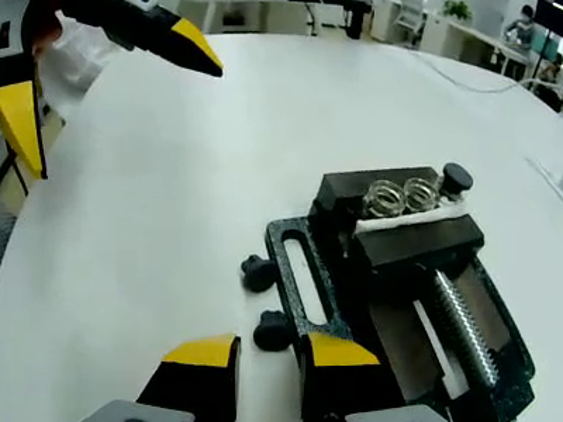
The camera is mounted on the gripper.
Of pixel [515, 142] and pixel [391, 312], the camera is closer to pixel [391, 312].
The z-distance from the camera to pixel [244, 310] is 5.7in.
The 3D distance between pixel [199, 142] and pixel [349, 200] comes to 5.8in.
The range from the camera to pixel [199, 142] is 9.4in.
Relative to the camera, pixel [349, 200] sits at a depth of 5.8in.
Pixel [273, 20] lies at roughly 95.5in from the camera.
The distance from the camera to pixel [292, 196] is 8.1in.
